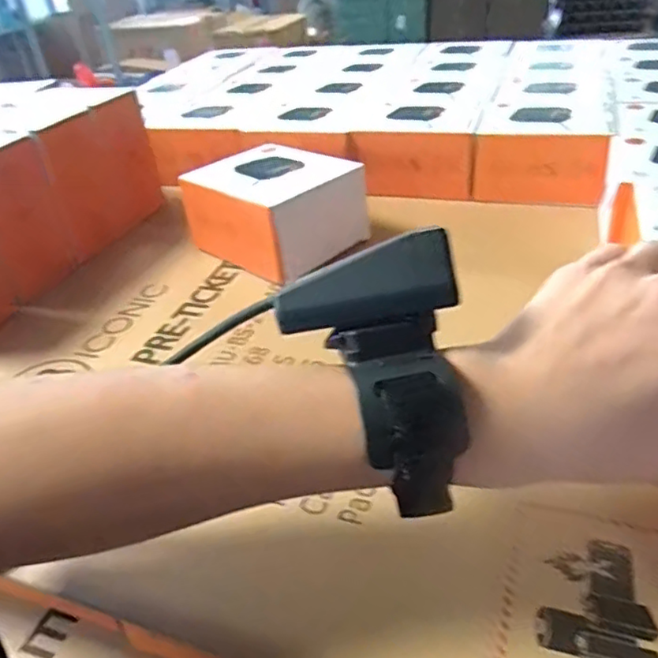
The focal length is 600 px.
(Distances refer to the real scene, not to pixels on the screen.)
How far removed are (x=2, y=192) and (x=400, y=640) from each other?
0.399m

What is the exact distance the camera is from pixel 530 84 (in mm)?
619

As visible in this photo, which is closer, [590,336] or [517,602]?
[590,336]

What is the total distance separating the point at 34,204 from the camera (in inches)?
18.51

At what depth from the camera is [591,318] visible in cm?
22.5

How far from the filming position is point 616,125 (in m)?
0.505

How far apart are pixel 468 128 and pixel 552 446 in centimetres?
38.6

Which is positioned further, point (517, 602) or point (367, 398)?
point (517, 602)

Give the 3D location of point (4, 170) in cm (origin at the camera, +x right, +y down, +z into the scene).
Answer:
(-23.2, -11.3, 43.2)

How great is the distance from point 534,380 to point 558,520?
0.297ft

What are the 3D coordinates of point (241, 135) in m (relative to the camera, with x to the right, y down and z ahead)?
(-0.084, -0.186, 0.581)

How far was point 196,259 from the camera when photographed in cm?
49.6

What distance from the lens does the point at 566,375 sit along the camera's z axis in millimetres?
217

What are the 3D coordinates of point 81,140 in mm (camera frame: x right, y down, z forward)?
(-200, -152, 488)

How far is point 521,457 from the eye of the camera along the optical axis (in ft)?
0.701

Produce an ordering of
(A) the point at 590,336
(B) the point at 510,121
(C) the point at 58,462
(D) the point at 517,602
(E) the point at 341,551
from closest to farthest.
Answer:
1. (C) the point at 58,462
2. (A) the point at 590,336
3. (D) the point at 517,602
4. (E) the point at 341,551
5. (B) the point at 510,121

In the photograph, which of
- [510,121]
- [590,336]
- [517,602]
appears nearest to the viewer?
[590,336]

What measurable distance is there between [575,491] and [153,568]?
196 mm

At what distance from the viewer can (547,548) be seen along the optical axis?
261mm

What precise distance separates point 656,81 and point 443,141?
0.250 meters

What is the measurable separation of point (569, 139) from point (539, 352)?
0.340 meters

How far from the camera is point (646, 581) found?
245 millimetres

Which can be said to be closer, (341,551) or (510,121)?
(341,551)
